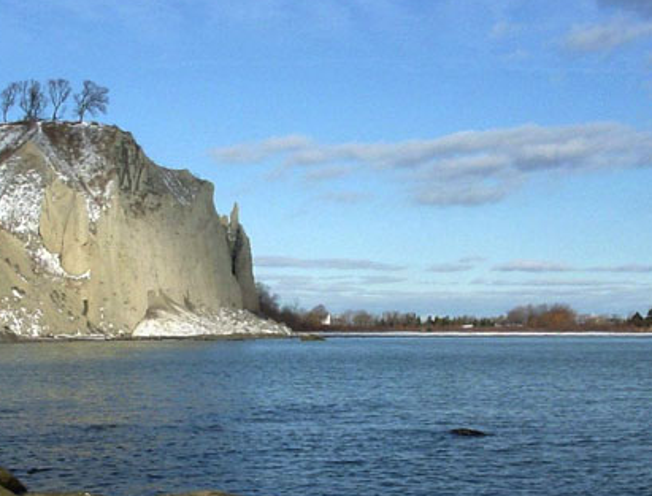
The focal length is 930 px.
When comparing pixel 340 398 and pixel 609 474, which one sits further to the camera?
pixel 340 398

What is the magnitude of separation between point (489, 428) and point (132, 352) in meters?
50.0

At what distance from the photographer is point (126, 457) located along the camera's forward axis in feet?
75.0

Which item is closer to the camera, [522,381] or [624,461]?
[624,461]

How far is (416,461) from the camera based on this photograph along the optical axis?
76.0 ft

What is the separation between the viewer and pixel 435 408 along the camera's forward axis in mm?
38632

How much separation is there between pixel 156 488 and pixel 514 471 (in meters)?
8.53

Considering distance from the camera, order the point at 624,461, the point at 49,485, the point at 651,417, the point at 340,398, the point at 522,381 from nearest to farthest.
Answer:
1. the point at 49,485
2. the point at 624,461
3. the point at 651,417
4. the point at 340,398
5. the point at 522,381

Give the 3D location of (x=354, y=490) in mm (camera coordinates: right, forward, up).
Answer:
(593, 19271, -5085)

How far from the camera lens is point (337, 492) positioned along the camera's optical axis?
19089 mm

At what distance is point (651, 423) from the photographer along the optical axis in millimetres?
32673

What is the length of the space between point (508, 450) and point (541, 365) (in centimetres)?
5496

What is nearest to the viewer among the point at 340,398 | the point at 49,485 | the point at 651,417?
the point at 49,485

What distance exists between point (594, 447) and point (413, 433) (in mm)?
5473

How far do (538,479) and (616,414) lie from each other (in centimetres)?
1628

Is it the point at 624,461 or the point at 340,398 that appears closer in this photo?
the point at 624,461

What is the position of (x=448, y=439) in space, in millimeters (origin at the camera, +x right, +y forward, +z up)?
(3605, 27804, -5732)

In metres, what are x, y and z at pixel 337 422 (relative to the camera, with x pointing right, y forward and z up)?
(0.37, 32.26, -6.10)

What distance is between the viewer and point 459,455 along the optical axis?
961 inches

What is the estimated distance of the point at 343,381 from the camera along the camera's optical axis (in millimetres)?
54454

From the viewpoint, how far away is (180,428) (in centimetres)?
2885

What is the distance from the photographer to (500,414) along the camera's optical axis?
3608cm

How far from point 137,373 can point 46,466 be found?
30.9m
